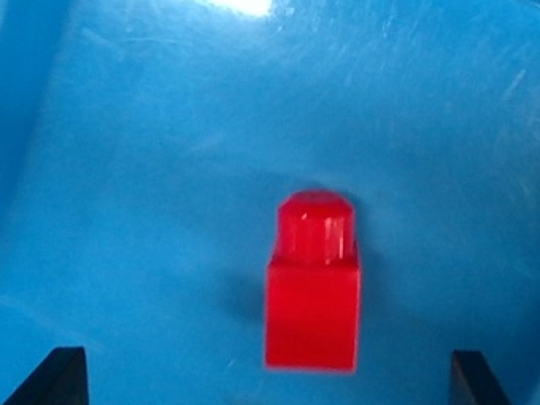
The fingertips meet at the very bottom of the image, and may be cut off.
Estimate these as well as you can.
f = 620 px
### Where do I need to move, side to side and up and down, to be pointing at the blue tray at pixel (18, 84)? No need to be exact. Say it as you would aloud.
nine centimetres left, eight centimetres up

### Lateral offset direction of the red block at pixel (313, 281) relative to the TCP: left or right?
right

### How far is the blue tray at pixel (18, 84) in front of your fingers, counting only the gripper's forward direction? No need to be exact. Say it as you would aloud.
six centimetres

